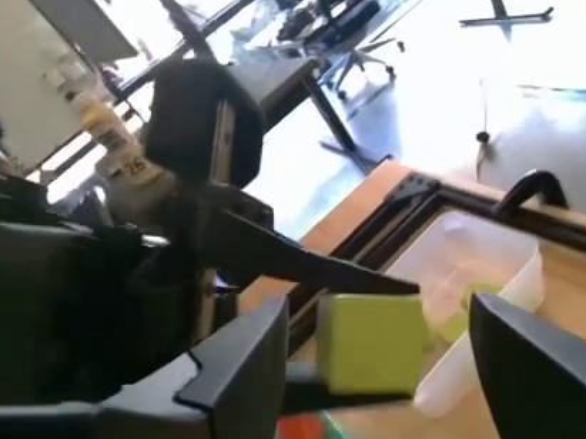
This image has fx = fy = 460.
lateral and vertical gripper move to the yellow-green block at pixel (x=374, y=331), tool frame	Right: 1 mm, down: 29 mm.
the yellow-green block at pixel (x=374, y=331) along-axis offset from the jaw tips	36 mm.
